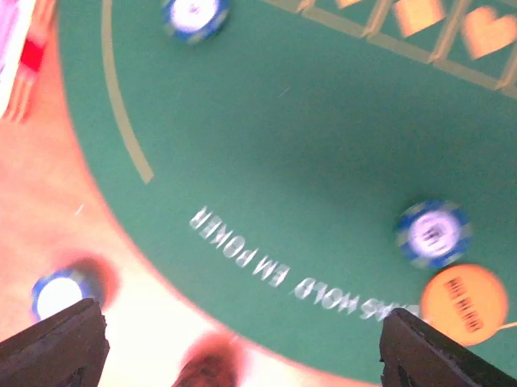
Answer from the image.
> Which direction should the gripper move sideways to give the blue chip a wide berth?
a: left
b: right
a
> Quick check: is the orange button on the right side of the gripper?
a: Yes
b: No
a
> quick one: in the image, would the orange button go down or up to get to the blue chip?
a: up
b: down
a
